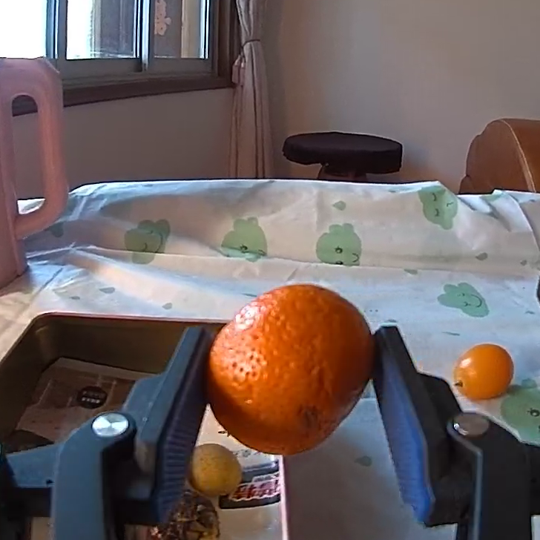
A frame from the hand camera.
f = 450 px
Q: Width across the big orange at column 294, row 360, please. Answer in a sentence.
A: I'd say 1.4 inches.
